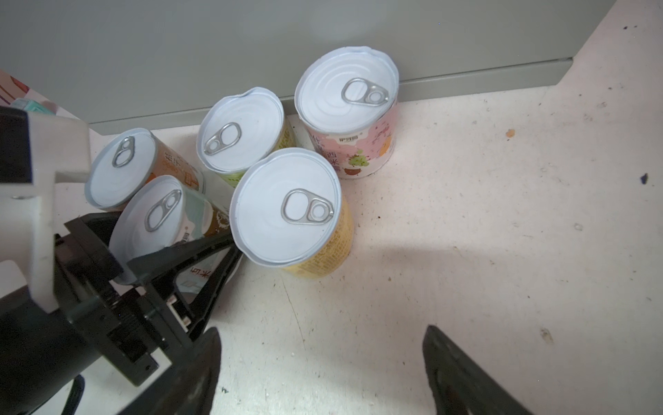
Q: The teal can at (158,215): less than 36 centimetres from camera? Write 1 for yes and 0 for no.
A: 1
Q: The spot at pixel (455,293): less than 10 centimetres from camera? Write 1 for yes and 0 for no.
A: 0
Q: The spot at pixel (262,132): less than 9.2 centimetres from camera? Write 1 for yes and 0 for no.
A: 0
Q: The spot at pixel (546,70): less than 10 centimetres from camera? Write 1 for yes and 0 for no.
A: 0
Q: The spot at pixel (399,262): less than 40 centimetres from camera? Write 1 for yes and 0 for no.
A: 1
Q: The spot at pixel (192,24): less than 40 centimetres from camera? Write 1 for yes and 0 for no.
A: 1
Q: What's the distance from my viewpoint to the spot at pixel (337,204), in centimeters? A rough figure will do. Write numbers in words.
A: Fourteen centimetres.
